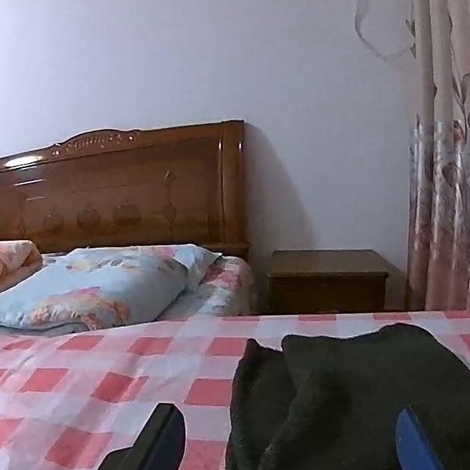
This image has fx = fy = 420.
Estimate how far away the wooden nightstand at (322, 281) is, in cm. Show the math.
Actual size ≈ 45.2 cm
Edges: (267, 282), (385, 281)
Size in the image = √((385 - 267)² + (282 - 281)²) = 118 px
Distance = focal length × actual size / size in the image = 420 × 45.2 / 118 = 160.9 cm
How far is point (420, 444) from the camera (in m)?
0.095
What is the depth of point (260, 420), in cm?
31.1
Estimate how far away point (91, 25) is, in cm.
161.4
